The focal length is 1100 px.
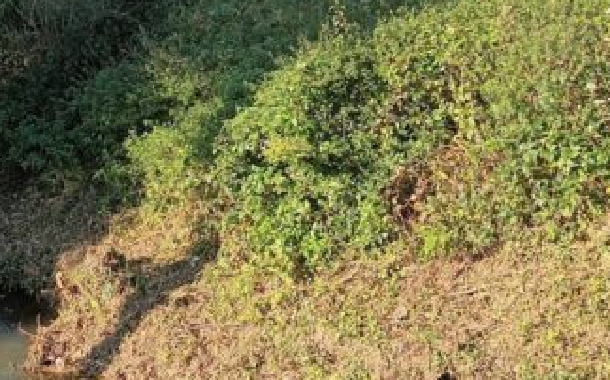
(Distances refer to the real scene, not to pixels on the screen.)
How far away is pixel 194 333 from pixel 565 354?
4.34m

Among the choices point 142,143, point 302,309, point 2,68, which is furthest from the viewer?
point 2,68

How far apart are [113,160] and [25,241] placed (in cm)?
179

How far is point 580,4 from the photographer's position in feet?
43.1

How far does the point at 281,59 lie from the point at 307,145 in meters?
1.89

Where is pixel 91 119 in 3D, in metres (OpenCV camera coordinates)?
(-3.15, -1.04, 16.01)

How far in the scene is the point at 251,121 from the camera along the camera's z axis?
43.6ft

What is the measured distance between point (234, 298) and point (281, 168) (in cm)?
161

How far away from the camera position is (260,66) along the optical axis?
14872mm

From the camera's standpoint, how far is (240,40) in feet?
51.9

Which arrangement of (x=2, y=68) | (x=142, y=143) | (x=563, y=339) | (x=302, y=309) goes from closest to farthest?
(x=563, y=339) < (x=302, y=309) < (x=142, y=143) < (x=2, y=68)

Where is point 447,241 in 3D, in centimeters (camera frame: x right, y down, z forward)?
(151, 55, 1210)

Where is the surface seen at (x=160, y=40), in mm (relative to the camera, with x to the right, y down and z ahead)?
(-2210, -2300, 16737)

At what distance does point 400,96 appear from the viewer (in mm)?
12966

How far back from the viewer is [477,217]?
39.4 ft

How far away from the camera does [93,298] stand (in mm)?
13350

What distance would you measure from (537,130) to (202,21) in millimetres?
6591

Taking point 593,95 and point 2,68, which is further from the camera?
point 2,68

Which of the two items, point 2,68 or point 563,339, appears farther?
point 2,68

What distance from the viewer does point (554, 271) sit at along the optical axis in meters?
11.2

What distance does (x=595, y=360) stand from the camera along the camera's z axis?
9.91 metres

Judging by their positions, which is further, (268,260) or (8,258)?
(8,258)

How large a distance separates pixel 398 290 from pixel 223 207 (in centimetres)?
278
